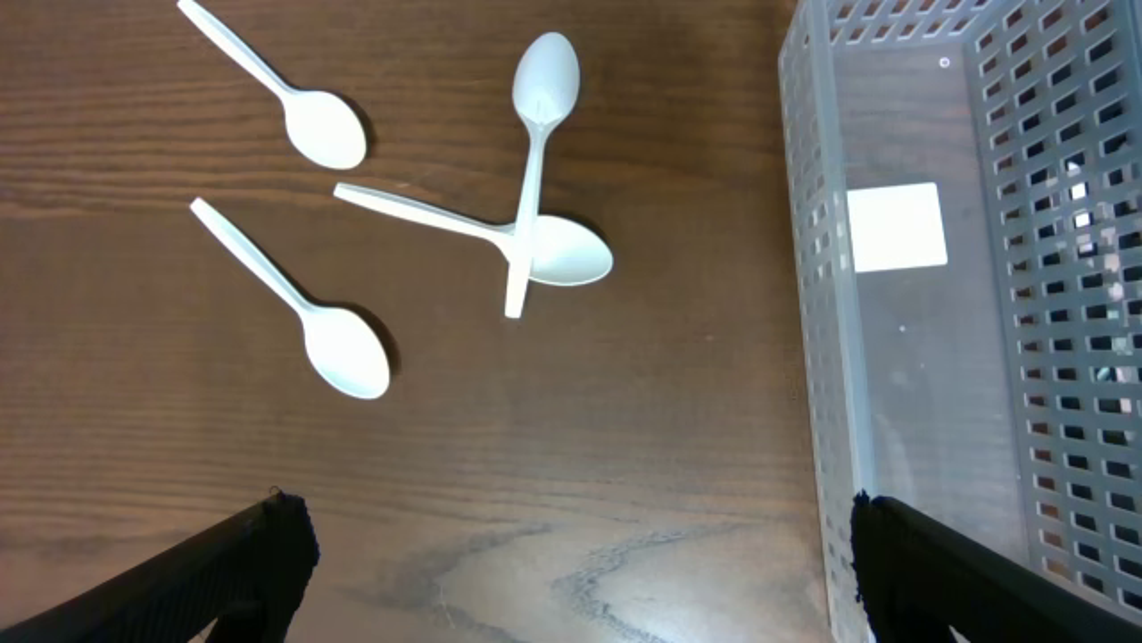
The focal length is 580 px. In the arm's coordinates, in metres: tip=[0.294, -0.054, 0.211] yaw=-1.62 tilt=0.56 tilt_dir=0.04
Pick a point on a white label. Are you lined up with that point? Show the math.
White label: at (894, 213)
Going straight down, the gripper lands at: (593, 425)
Error right in the image ≈ 0.163 m
Error up in the image ≈ 0.117 m
Image right, in the arm's axes = (cos(yaw), sin(yaw)) = (cos(-1.62), sin(-1.62)) = (-0.049, -0.999)
Image up, in the arm's axes = (-sin(yaw), cos(yaw)) = (0.999, -0.049)
Move = error right × image right + error up × image up = 0.163 × (-0.049, -0.999) + 0.117 × (0.999, -0.049) = (0.109, -0.169) m
Goal = tip + move = (0.294, -0.054) + (0.109, -0.169) = (0.403, -0.223) m
Length of the move = √(0.109² + (-0.169)²) = 0.201 m
Lined up (within 0.02 m)? 0.201 ≥ 0.02, so no
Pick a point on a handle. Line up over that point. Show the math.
Handle: at (236, 242)
Going straight down, the gripper lands at: (593, 425)
Error right in the image ≈ -0.208 m
Error up in the image ≈ 0.103 m
Image right, in the arm's axes = (cos(yaw), sin(yaw)) = (cos(-1.62), sin(-1.62)) = (-0.049, -0.999)
Image up, in the arm's axes = (-sin(yaw), cos(yaw)) = (0.999, -0.049)
Move = error right × image right + error up × image up = -0.208 × (-0.049, -0.999) + 0.103 × (0.999, -0.049) = (0.113, 0.203) m
Goal = tip + move = (0.294, -0.054) + (0.113, 0.203) = (0.407, 0.149) m
Length of the move = √(0.113² + 0.203²) = 0.232 m
Already lined up (within 0.02 m)? 0.232 ≥ 0.02, so no
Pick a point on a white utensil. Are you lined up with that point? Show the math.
White utensil: at (343, 345)
Going straight down, the gripper lands at: (593, 425)
Error right in the image ≈ -0.137 m
Error up in the image ≈ 0.042 m
Image right, in the arm's axes = (cos(yaw), sin(yaw)) = (cos(-1.62), sin(-1.62)) = (-0.049, -0.999)
Image up, in the arm's axes = (-sin(yaw), cos(yaw)) = (0.999, -0.049)
Move = error right × image right + error up × image up = -0.137 × (-0.049, -0.999) + 0.042 × (0.999, -0.049) = (0.049, 0.135) m
Goal = tip + move = (0.294, -0.054) + (0.049, 0.135) = (0.343, 0.081) m
Length of the move = √(0.049² + 0.135²) = 0.144 m
Lined up (within 0.02 m)? 0.144 ≥ 0.02, so no
